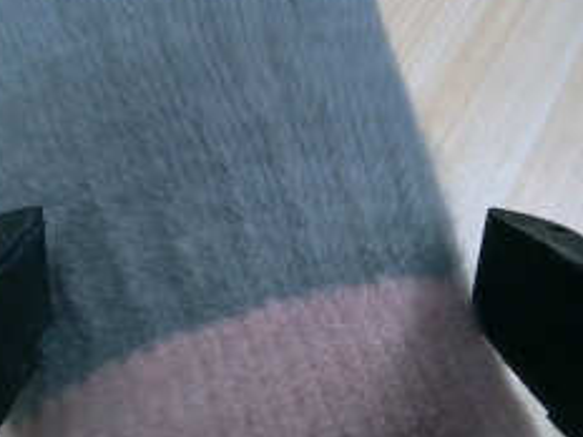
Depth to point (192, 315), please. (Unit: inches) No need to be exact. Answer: 4 inches.
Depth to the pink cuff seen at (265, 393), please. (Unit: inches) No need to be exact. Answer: 4 inches.
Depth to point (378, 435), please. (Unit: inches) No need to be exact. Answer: 4 inches.
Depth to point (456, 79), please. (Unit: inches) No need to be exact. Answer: 6 inches.
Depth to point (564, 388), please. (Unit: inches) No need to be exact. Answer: 3 inches.
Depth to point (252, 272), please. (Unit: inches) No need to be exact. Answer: 4 inches.
